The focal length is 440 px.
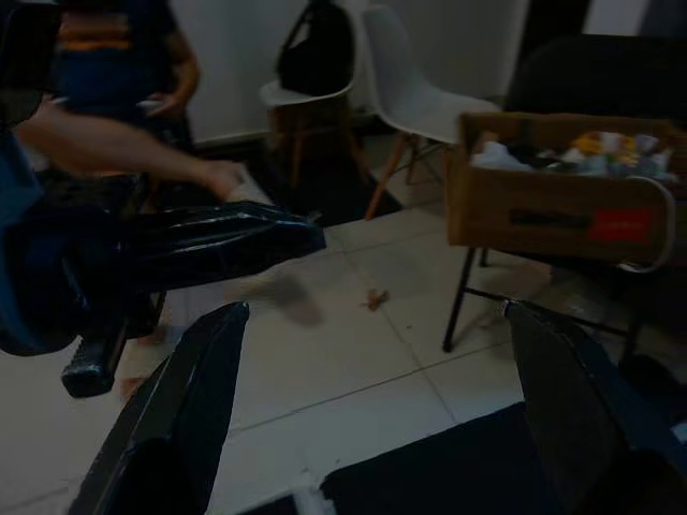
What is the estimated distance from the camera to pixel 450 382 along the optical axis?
39.80 inches

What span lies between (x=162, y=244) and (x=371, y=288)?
1.144 meters

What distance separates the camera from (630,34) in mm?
923

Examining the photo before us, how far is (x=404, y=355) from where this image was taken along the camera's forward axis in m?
1.080

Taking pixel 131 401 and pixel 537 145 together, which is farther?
pixel 537 145

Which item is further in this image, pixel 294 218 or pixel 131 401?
pixel 294 218

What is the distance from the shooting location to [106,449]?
0.065 meters

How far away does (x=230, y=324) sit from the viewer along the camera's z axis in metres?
0.102

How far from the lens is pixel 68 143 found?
896mm

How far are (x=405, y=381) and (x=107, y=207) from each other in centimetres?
95.2

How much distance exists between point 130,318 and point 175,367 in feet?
0.359

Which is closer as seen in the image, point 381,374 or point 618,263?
point 618,263

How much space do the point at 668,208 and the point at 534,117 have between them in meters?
0.326

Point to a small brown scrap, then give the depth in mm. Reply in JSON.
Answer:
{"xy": [376, 297], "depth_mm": 1245}

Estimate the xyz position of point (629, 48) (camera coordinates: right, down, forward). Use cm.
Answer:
(59.8, -41.7, 91.2)

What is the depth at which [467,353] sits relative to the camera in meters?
1.076

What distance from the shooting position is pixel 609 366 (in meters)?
0.073

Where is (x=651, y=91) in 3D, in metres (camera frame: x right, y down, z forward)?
(0.636, -0.324, 0.902)
